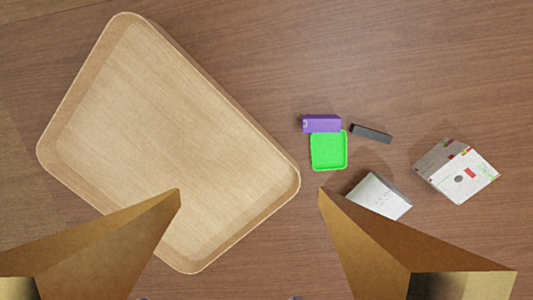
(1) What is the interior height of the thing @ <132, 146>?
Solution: 3.3 centimeters.
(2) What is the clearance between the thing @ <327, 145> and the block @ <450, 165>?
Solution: 10.8 centimeters.
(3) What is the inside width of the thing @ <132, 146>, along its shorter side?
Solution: 33.2 centimeters.
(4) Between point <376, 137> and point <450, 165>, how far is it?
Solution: 10.7 centimeters.
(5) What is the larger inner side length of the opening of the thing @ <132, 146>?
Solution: 37.4 centimeters.
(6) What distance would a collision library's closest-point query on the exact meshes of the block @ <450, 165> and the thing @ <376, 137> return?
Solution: 6.7 centimeters.
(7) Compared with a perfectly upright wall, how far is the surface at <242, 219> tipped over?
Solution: 89°.
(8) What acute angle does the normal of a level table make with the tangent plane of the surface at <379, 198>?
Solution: 54°.
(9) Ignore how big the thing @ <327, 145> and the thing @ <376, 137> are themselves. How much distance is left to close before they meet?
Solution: 0.6 centimeters.
